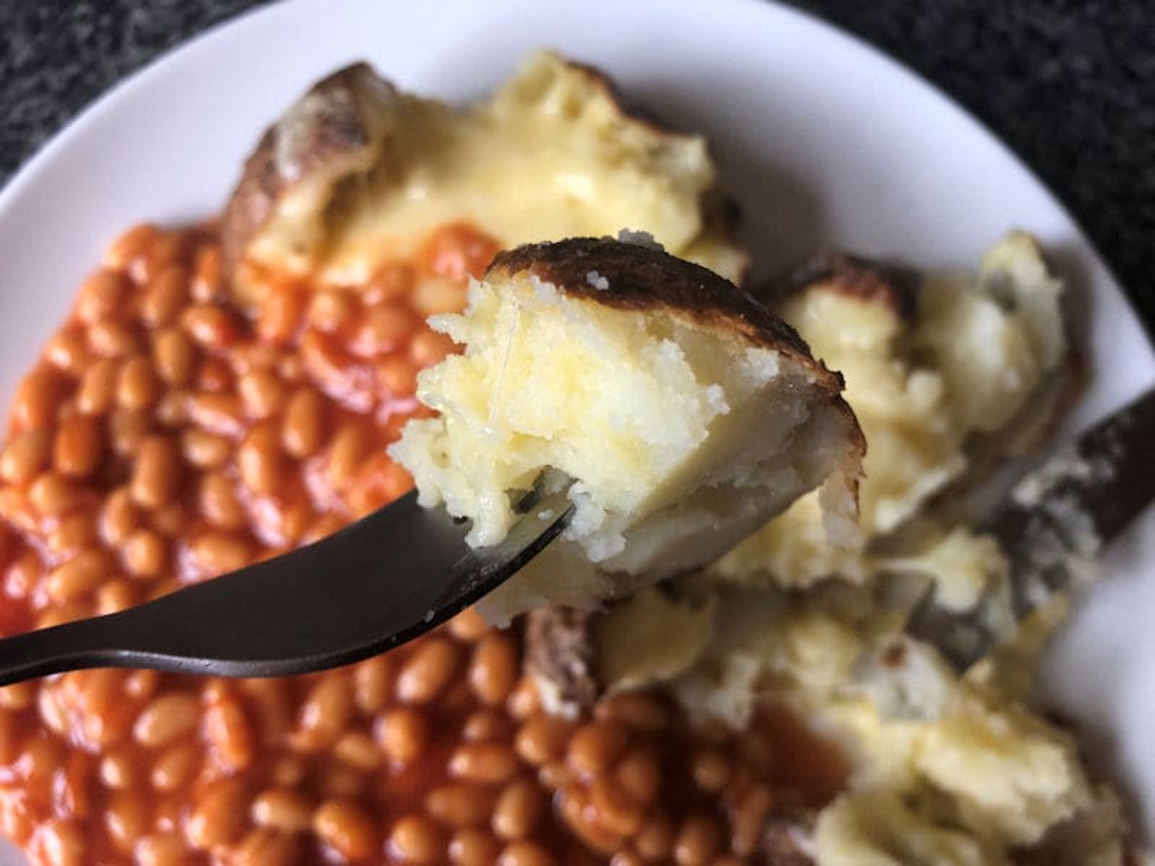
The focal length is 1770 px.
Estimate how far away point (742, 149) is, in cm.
30.7
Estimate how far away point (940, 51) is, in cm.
33.4
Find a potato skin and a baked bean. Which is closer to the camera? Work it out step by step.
Potato skin: pixel (659, 290), depth ~ 20.0 cm
Baked bean: pixel (230, 733), depth ~ 26.8 cm
Comparison: 20.0 < 26.8
Answer: potato skin
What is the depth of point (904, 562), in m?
0.281
